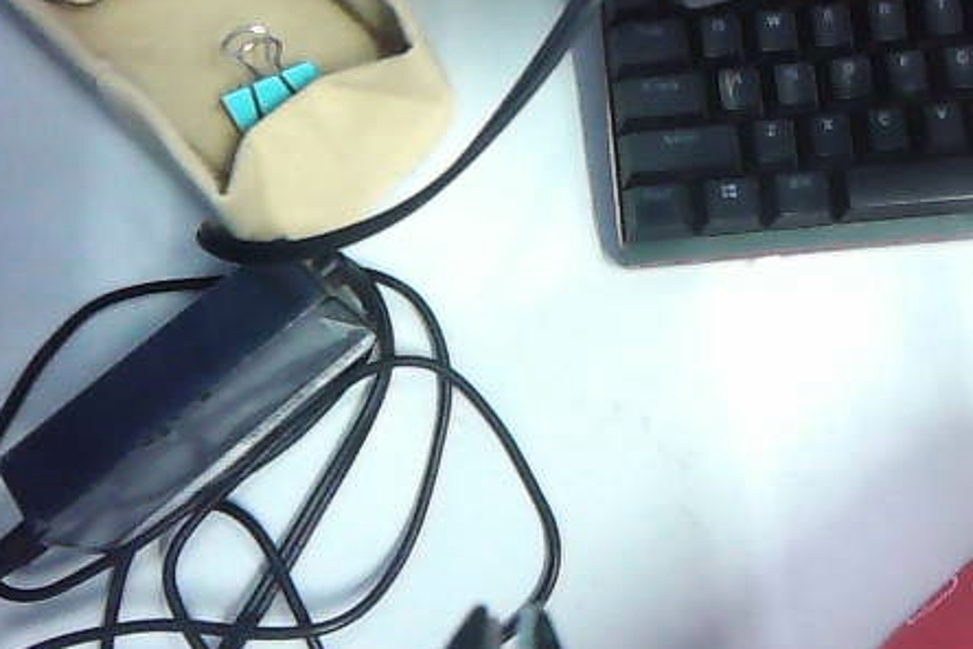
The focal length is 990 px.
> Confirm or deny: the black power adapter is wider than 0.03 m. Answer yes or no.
Yes
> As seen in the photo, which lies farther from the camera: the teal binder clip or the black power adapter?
The teal binder clip
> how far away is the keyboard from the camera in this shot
Approx. 0.338 m
